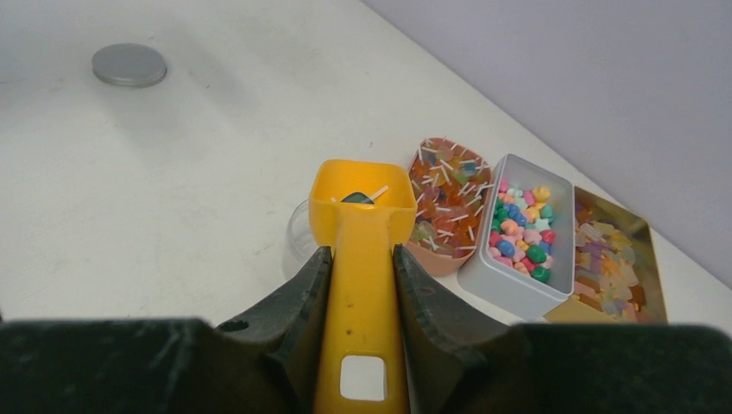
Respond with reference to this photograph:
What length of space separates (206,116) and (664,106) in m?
0.597

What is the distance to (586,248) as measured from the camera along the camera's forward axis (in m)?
0.470

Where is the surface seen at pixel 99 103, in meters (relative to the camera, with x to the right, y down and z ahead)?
(-0.319, -0.127, 0.441)

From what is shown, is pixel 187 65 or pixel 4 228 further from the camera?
pixel 187 65

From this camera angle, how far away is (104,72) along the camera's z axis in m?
0.462

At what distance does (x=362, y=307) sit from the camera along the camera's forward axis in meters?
0.107

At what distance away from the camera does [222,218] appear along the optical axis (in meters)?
0.387

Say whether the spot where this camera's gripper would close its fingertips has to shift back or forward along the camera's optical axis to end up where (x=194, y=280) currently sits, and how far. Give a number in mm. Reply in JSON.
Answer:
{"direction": "forward", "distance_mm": 190}

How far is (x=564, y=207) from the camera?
1.545 feet

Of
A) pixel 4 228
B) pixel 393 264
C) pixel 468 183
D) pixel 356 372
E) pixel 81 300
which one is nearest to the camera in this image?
pixel 356 372

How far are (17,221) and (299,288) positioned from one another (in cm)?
37.8

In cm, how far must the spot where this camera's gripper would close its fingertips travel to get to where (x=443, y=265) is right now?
24.9

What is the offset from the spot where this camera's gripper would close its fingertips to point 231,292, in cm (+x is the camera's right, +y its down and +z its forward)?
(-12.3, 5.8, 19.2)

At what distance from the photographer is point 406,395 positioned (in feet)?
0.289

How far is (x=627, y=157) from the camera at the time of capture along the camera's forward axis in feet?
1.795

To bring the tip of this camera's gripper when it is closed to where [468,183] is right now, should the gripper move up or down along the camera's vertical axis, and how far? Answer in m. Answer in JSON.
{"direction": "up", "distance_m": 0.051}

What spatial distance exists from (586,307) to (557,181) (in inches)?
6.92

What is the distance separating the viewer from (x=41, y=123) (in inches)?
15.86

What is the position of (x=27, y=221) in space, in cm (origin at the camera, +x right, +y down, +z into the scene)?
(-30.8, 1.0, 33.4)

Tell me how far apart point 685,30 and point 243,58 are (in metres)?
0.585

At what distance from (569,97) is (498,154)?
5.44 inches

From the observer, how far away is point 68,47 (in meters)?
0.487

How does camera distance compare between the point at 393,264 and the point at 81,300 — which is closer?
the point at 393,264

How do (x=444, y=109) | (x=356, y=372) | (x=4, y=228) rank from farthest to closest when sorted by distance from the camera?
(x=444, y=109) → (x=4, y=228) → (x=356, y=372)

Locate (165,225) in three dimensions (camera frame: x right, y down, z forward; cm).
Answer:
(-19.9, 1.5, 36.6)

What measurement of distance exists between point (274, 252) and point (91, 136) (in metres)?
0.247

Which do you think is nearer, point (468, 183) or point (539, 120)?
point (468, 183)
